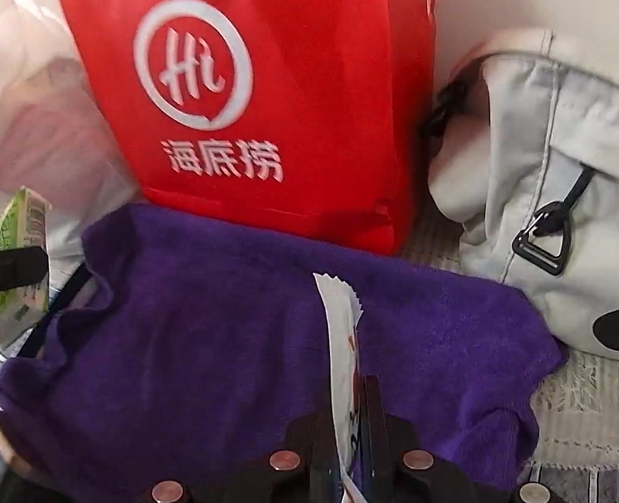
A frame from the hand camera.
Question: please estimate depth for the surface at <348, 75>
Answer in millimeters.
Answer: Its depth is about 165 mm.

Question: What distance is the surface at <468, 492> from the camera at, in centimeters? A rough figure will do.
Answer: I'd estimate 5 cm.

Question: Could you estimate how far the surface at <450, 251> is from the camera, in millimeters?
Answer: Somewhere near 267 mm.

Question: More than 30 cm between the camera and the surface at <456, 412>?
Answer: No

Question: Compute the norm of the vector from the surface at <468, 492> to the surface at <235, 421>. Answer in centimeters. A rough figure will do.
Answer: Straight line: 17 cm.

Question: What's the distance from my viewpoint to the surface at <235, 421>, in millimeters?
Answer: It's 199 mm away.

